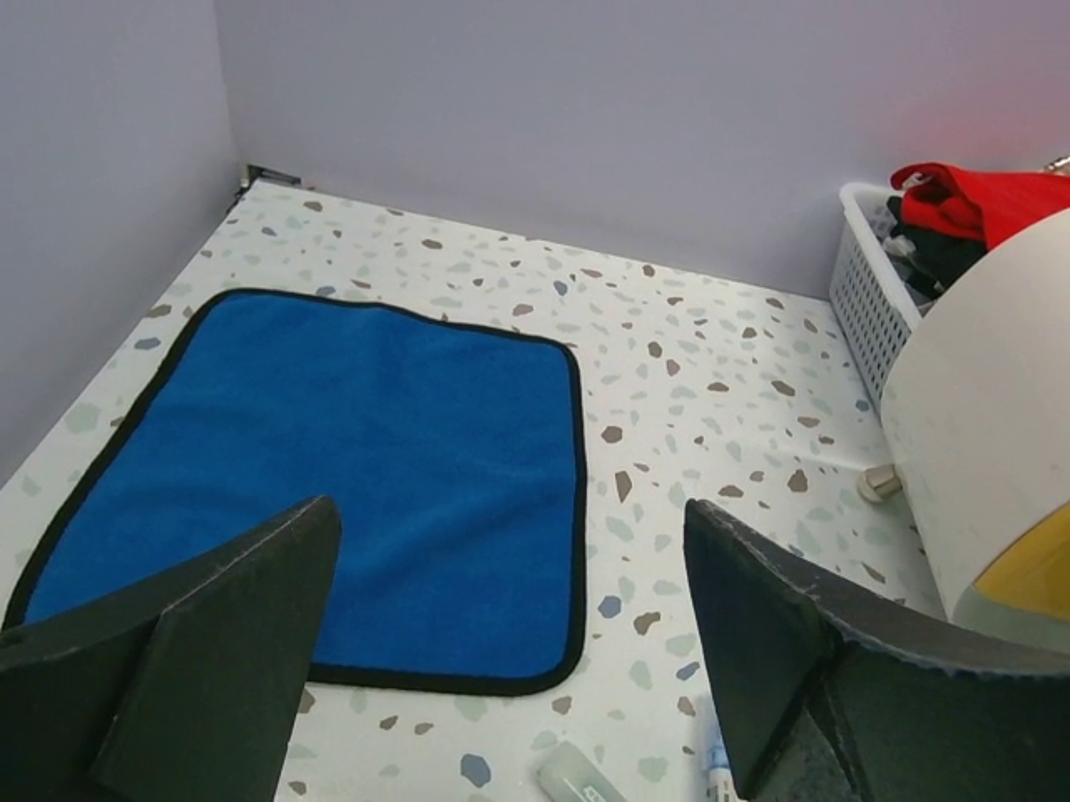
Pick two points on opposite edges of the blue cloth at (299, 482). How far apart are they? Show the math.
Real size ≈ 28.3 cm
Opposite edges: (111, 444), (581, 539)
Apparent size = √((581 − 111)² + (539 − 444)²) = 480 px
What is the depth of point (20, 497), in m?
0.347
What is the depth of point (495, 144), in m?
0.603
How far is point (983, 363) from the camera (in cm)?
34.1
